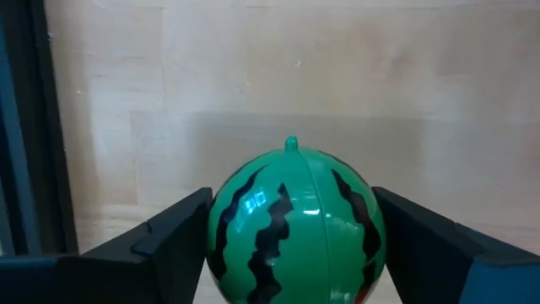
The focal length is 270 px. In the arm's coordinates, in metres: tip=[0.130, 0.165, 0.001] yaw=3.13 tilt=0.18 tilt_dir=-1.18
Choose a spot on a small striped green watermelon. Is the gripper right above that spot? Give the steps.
Small striped green watermelon: at (294, 227)
Where the gripper would land: (297, 202)
Gap right in the picture ≈ -0.001 m
Gap up in the picture ≈ 0.007 m (as if seen from straight overhead; perspective puts the point's pixel below the landing spot)
Picture right, in the arm's axes = (cos(yaw), sin(yaw)) = (cos(3.13), sin(3.13)) = (-1.000, 0.012)
Picture up, in the arm's axes = (-sin(yaw), cos(yaw)) = (-0.012, -1.000)
Move = gap right · picture right + gap up · picture up = -0.001 · (-1.000, 0.012) + 0.007 · (-0.012, -1.000) = (0.001, -0.007) m
New position = tip + move = (0.130, 0.165) + (0.001, -0.007) = (0.131, 0.158) m
Length of the move = √(0.001² + (-0.007)²) = 0.007 m
Lined up (within 0.02 m)? 0.007 < 0.02, so yes
